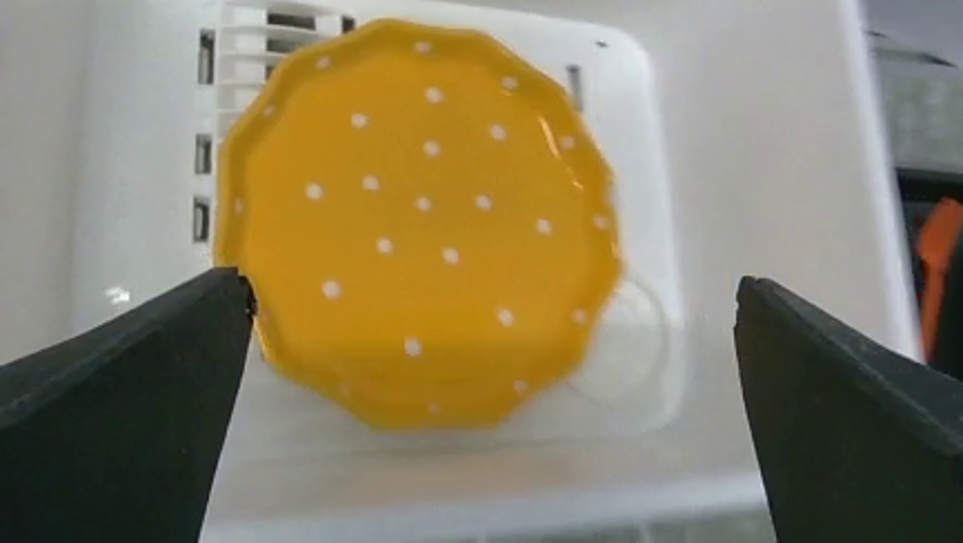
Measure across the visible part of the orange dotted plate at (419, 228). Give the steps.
True span ~ 19.3 cm
Opposite edges: (325, 43), (513, 410)
Span in pixels = sqrt((513 - 325)**2 + (410 - 43)**2) = 412 px
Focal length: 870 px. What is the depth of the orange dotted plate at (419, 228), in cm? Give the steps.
Distance from the camera = focal length * true span / span in pixels = 870 * 19.3 / 412 = 40.8 cm
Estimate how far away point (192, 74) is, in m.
0.42
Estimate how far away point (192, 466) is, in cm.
12.4
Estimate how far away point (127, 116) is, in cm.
40.0
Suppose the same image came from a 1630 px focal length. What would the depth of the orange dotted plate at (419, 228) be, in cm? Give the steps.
Distance from the camera = focal length * true span / span in pixels = 1630 * 19.3 / 412 = 76.4 cm
